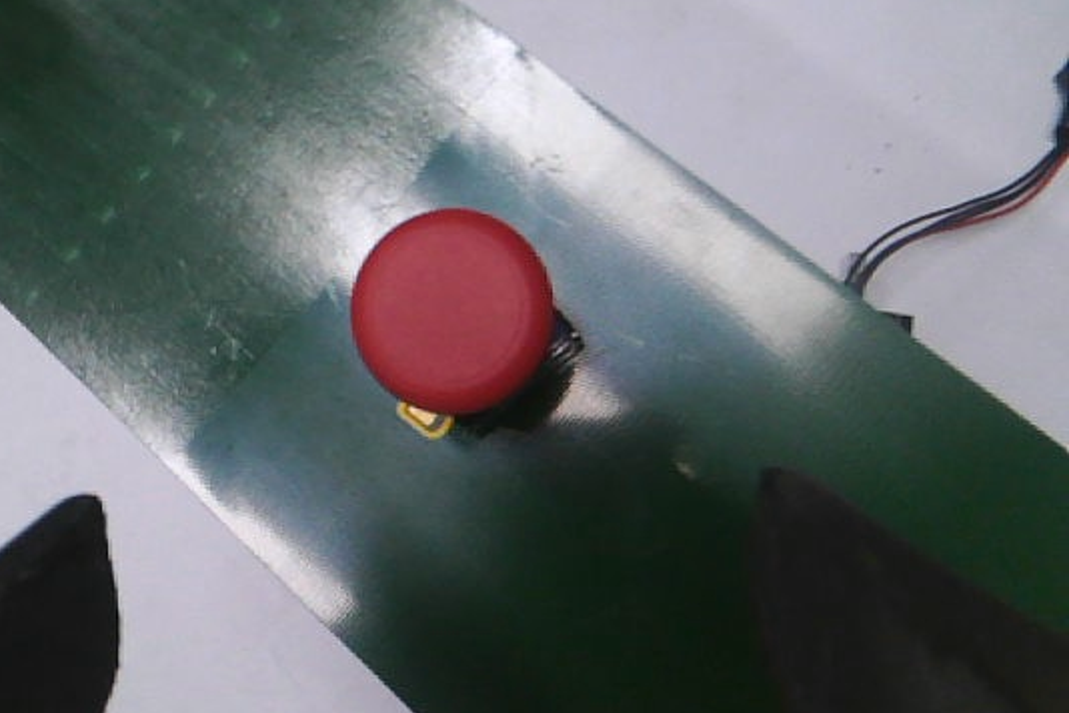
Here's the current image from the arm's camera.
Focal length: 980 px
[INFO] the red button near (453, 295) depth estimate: 16.5 centimetres.
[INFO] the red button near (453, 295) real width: 3.4 centimetres.
